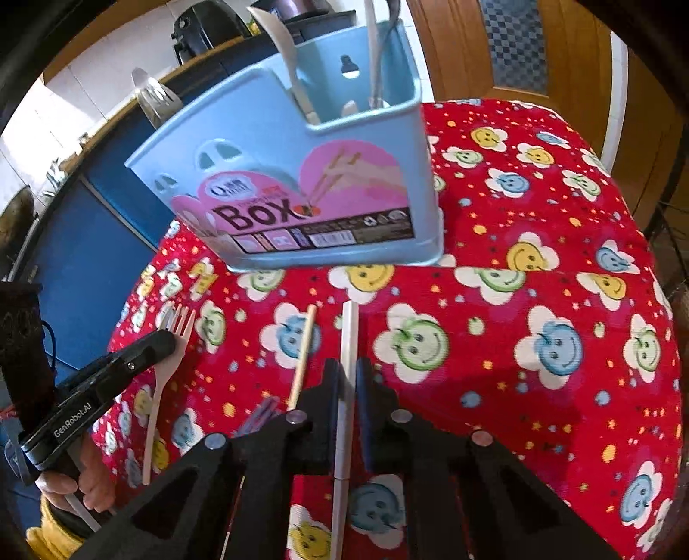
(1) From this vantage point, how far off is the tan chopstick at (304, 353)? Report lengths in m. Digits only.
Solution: 0.143
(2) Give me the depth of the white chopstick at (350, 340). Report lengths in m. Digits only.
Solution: 0.127
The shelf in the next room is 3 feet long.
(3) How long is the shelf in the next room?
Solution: 3 feet
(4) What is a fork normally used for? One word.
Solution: Eating
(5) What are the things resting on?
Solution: A red flowered tablecloth
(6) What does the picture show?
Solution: A black gripper is over a red smiley-flower cloth with a fork, thin sticks and a light blue plastic box of utensils, in what looks like a kitchen.
